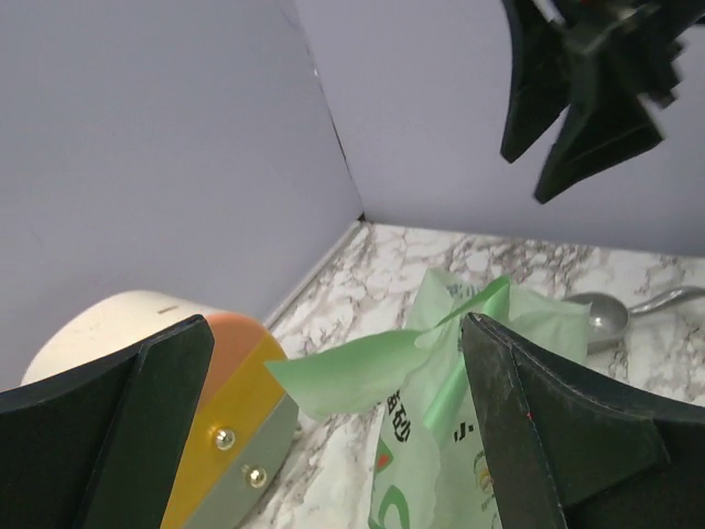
Input: Could you estimate how far the spot at pixel (410, 225) is from the camera? In cm, please. Number only.
Output: 93
Input: is the spot at pixel (161, 465) behind the spot at pixel (454, 239) depth-wise
(yes/no)
Output: No
Input: Which is the more distant of the spot at pixel (579, 209) and the spot at pixel (19, 349)?
Output: spot at pixel (579, 209)
Input: How far into the scene is the spot at pixel (441, 305), counting from the camera? In cm, please. Number only.
Output: 31
Input: Work out how far the spot at pixel (19, 349) is from the spot at pixel (454, 239). In cm, please. Number only.
Output: 66
Input: Between the spot at pixel (441, 305) and the spot at pixel (589, 365), what's the distance? In cm, please. Number only.
Output: 33
Input: Tell me the distance between the camera and the spot at pixel (589, 365). In cm, please. Number only.
Output: 53
Input: How long would a straight line from the spot at pixel (161, 465) to the spot at pixel (579, 209) be? In cm, please. Number only.
Output: 74
